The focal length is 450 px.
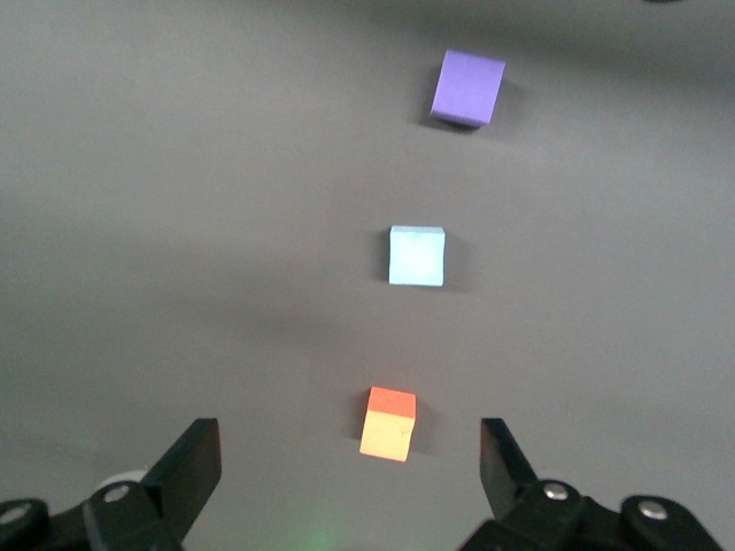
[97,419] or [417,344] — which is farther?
[97,419]

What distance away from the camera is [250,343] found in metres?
0.604

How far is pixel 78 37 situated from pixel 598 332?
2.408 ft

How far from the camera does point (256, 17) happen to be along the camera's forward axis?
0.508m

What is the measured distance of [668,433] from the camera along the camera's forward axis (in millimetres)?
581

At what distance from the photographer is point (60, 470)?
0.680 meters

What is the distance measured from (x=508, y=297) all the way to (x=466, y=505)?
31.2 centimetres

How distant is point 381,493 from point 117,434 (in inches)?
15.80

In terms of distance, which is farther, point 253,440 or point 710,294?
point 253,440

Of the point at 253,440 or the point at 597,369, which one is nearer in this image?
the point at 597,369

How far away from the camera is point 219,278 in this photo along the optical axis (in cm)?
58.6

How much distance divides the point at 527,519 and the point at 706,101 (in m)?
0.569

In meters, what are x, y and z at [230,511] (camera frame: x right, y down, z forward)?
(-0.214, 0.357, 0.672)

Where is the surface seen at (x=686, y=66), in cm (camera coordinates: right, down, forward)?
(34.4, -23.1, 48.1)

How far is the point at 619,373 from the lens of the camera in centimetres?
56.7

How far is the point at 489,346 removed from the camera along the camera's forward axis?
1.886 ft

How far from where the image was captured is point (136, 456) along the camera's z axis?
2.174 feet

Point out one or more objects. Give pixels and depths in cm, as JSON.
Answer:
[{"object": "blue block", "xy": [415, 255], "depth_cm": 49.6}, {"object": "orange block", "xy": [387, 424], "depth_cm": 54.7}, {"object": "purple block", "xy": [466, 88], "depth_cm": 45.0}]
